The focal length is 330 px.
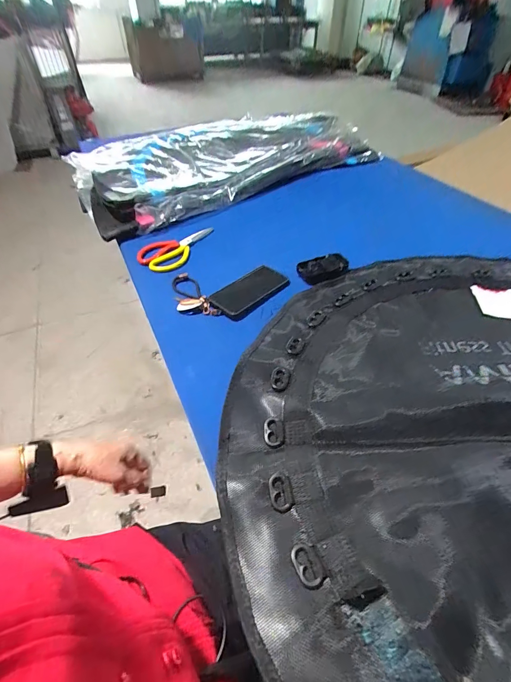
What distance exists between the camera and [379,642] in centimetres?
30.3

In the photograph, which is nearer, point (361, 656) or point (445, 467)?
point (361, 656)

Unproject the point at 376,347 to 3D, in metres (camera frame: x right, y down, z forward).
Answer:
(0.202, 0.011, 0.553)

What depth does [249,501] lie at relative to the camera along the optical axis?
0.391m

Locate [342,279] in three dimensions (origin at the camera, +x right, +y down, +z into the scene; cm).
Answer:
(18.6, -13.2, 70.8)

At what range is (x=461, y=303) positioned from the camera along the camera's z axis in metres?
0.636

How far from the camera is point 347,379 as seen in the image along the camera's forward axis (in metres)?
0.503

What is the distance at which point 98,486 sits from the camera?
3.617ft

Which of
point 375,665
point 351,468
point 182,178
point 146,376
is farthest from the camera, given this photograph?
point 146,376

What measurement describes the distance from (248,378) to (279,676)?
1.028ft

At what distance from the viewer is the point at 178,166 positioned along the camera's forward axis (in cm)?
105.3

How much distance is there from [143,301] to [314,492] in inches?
19.11

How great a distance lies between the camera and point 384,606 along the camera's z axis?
12.53 inches

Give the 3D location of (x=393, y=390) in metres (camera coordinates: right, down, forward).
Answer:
(0.205, 0.074, 0.490)

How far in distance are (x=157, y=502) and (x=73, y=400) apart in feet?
2.009

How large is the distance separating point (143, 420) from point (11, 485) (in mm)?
924

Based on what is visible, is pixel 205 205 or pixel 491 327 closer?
pixel 491 327

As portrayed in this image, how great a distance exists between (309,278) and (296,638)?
0.567 m

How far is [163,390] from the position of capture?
54.96 inches

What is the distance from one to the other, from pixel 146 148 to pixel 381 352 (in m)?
1.066

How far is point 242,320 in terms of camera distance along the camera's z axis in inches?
24.10

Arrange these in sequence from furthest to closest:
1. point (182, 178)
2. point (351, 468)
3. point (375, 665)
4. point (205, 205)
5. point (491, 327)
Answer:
point (182, 178) > point (205, 205) > point (491, 327) > point (351, 468) > point (375, 665)

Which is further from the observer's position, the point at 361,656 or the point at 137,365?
the point at 137,365
